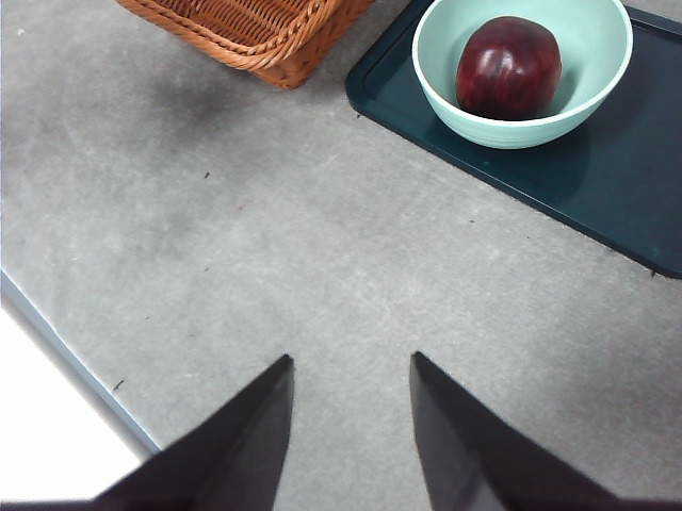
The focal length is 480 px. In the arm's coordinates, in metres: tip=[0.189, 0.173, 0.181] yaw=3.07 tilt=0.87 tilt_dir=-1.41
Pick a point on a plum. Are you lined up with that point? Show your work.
Plum: at (508, 66)
Going straight down, the gripper lands at: (425, 436)
Offset right in the image ~ 0.066 m
Offset up in the image ~ 0.189 m
Image right, in the arm's axes = (cos(yaw), sin(yaw)) = (cos(3.07), sin(3.07)) = (-0.997, 0.072)
Image up, in the arm's axes = (-sin(yaw), cos(yaw)) = (-0.072, -0.997)
Move = offset right * image right + offset up * image up = 0.066 * (-0.997, 0.072) + 0.189 * (-0.072, -0.997) = (-0.079, -0.184) m
Target = tip + move = (0.189, 0.173) + (-0.079, -0.184) = (0.110, -0.011) m
Length of the move = sqrt((-0.079)**2 + (-0.184)**2) = 0.200 m
Lined up (within 0.02 m)? 0.200 >= 0.02, so no
